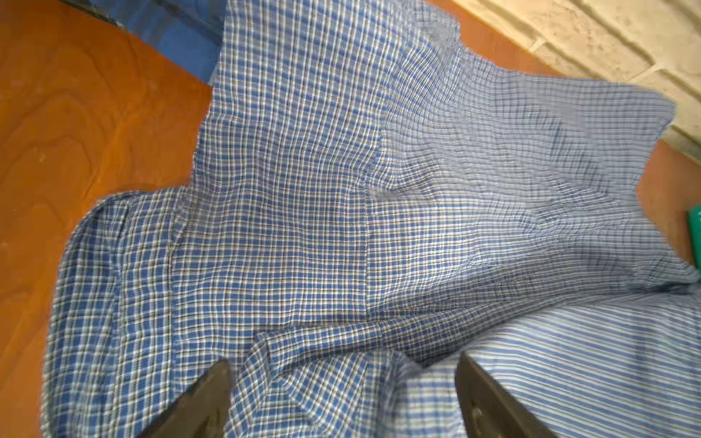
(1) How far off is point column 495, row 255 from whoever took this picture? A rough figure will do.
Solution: 11 inches
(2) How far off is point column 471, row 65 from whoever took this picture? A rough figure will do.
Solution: 12 inches
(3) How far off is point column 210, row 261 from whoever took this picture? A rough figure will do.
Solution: 7 inches
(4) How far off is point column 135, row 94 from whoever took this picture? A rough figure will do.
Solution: 7 inches
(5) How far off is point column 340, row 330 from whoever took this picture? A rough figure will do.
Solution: 7 inches
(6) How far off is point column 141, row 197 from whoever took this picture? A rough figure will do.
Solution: 6 inches
